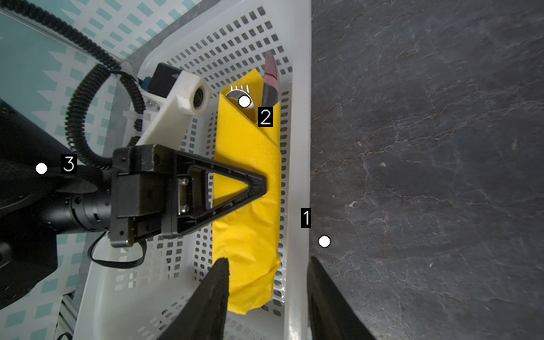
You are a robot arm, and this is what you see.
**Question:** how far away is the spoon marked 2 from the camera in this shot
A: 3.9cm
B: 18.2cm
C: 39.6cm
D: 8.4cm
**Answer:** B: 18.2cm

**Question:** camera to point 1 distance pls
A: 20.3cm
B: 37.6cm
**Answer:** A: 20.3cm

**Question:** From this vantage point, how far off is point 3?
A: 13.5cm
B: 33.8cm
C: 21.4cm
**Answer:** A: 13.5cm

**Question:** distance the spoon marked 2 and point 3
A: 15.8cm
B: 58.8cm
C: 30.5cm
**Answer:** A: 15.8cm

